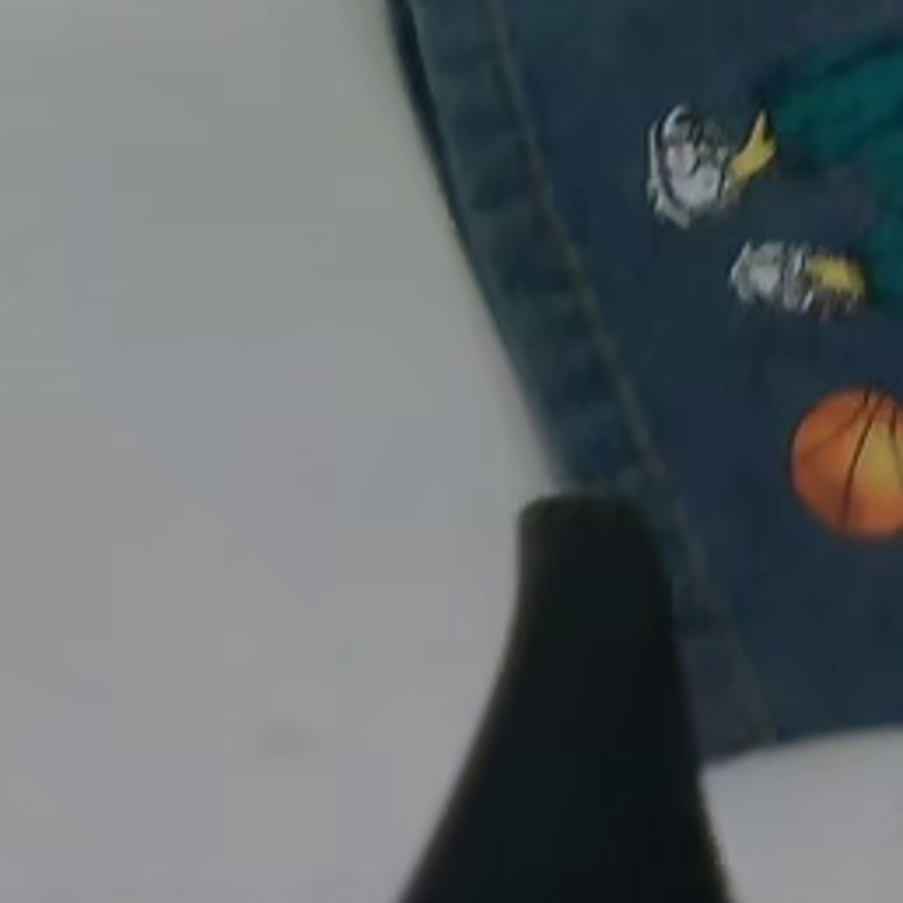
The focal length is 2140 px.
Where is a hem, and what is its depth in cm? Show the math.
Position in the image: (456, 47)
Edge pixels: (505, 335), (597, 301)
Apparent size = √((597 - 505)² + (335 - 301)²) = 98 px
True size ≈ 1.9 cm
Depth = focal length · true size / apparent size = 2140 · 1.9 / 98 = 41.5 cm
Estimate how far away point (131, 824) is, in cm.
36.3
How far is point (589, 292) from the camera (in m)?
0.413
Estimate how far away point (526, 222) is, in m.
0.419
